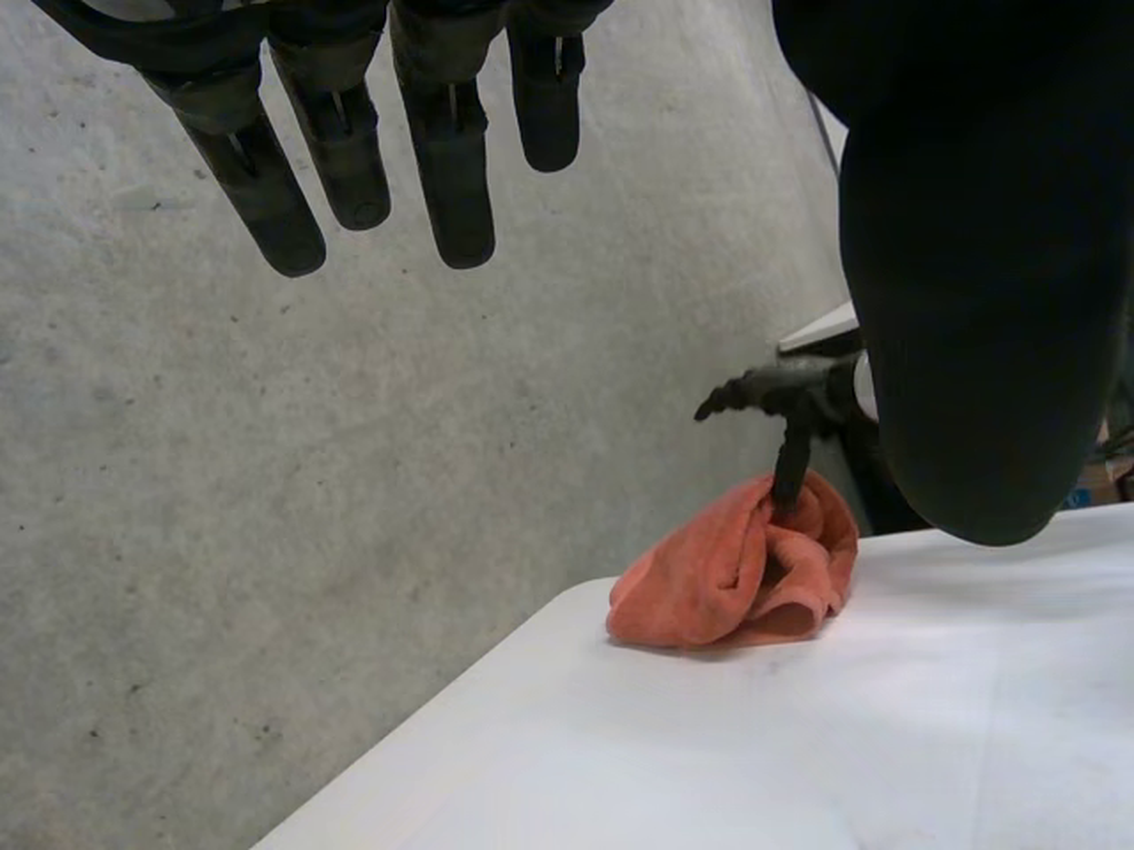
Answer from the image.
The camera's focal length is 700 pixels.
The overall length of the towel at <737, 579> works out to 23.5 cm.
The width of the towel at <737, 579> is 13.3 cm.
